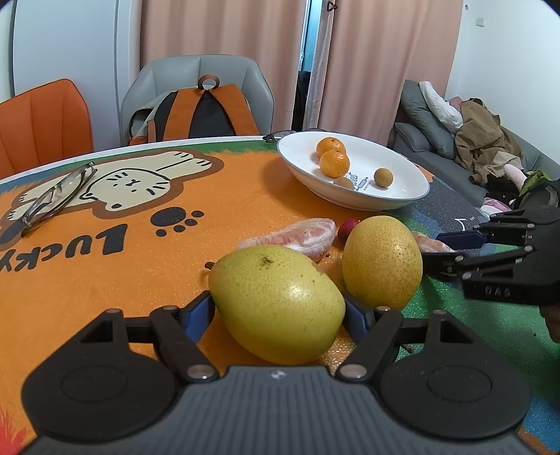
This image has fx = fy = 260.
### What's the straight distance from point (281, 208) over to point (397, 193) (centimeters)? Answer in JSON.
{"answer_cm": 17}

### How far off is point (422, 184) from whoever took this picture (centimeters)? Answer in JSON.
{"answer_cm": 30}

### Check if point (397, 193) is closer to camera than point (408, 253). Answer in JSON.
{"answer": false}

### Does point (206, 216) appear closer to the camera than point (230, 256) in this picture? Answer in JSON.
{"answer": false}

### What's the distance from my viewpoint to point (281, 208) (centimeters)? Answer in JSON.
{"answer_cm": 28}

